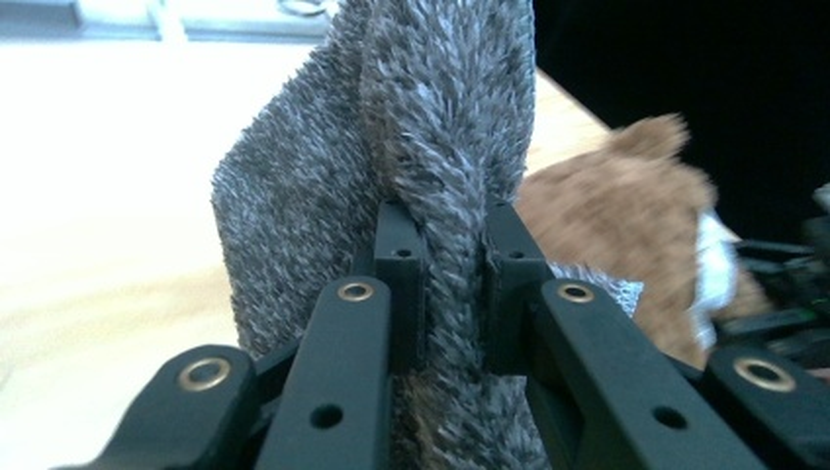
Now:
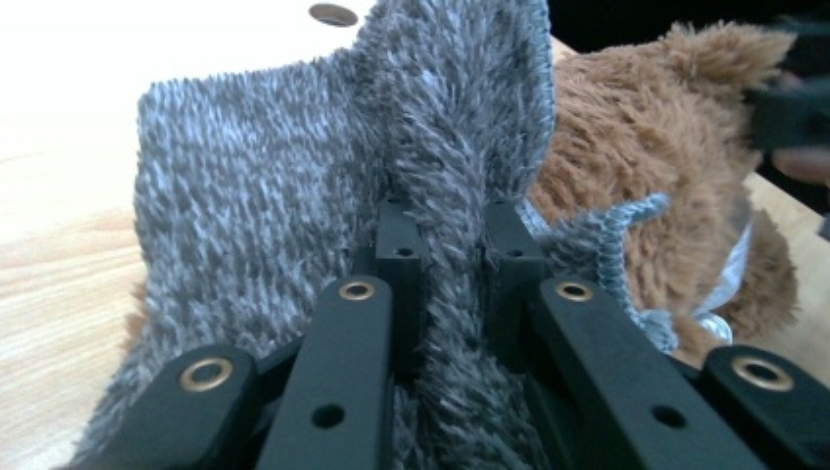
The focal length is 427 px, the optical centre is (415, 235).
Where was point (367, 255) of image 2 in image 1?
on the gripper
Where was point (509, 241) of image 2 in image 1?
on the gripper
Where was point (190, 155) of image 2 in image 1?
hidden
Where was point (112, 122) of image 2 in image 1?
hidden
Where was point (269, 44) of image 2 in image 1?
hidden
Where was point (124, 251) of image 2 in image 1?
hidden
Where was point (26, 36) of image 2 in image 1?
[185, 91]
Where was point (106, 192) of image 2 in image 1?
hidden
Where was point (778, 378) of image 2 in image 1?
on the gripper
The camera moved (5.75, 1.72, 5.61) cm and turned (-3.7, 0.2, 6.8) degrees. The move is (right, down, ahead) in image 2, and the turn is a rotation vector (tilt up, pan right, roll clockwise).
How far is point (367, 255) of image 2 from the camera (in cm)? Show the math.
In image 1: it moves with the camera, so can't triangulate
Estimated depth ≈ 9.5 cm
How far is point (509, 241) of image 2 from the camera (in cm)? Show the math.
In image 1: it moves with the camera, so can't triangulate
Estimated depth ≈ 8.8 cm
